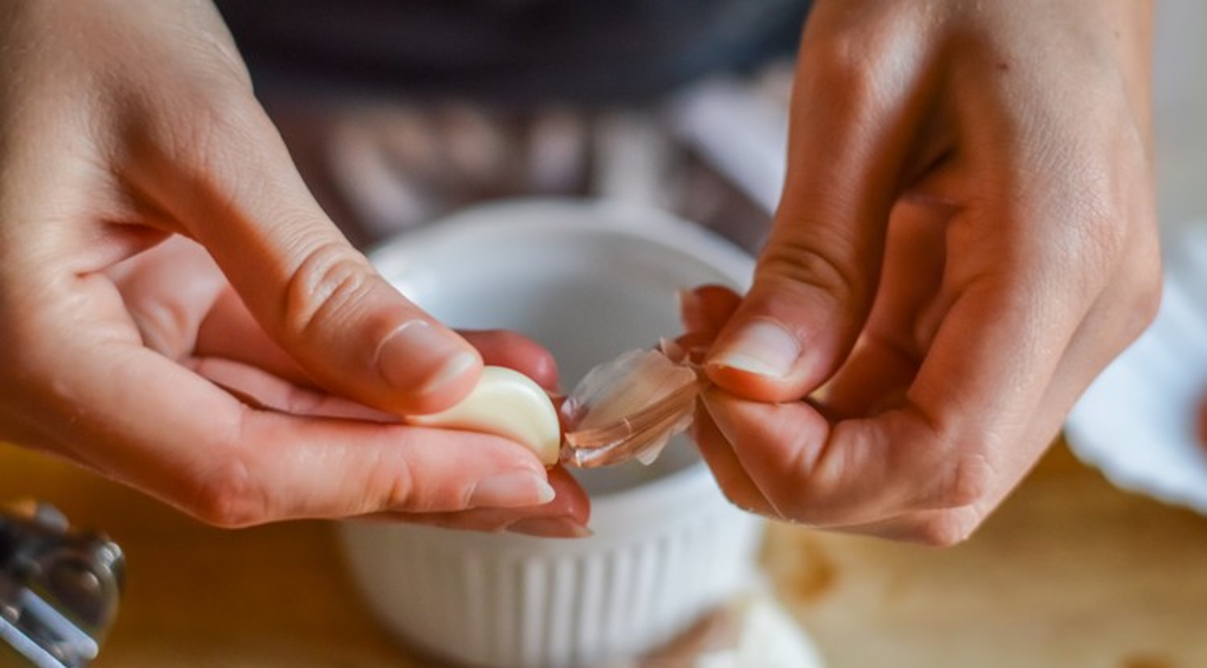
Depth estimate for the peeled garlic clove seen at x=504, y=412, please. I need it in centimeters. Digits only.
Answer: 30.2
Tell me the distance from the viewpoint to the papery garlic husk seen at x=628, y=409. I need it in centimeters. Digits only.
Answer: 31.6
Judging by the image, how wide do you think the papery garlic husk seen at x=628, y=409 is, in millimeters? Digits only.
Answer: 17
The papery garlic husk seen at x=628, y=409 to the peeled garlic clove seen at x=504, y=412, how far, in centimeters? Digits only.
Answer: 2.4
